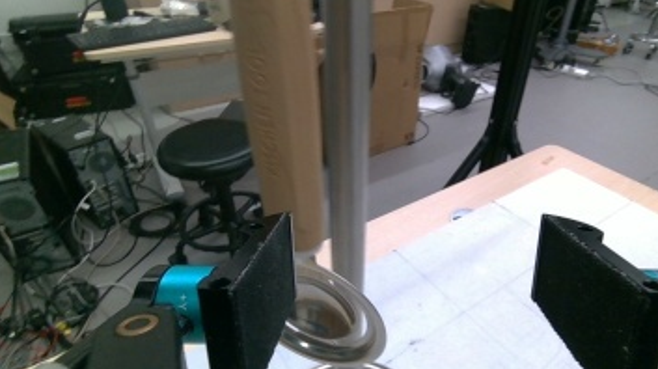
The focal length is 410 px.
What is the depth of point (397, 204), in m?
1.754
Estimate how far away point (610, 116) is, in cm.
250.5
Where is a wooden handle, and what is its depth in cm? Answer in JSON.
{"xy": [273, 40], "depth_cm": 11.2}
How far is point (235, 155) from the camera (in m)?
1.153
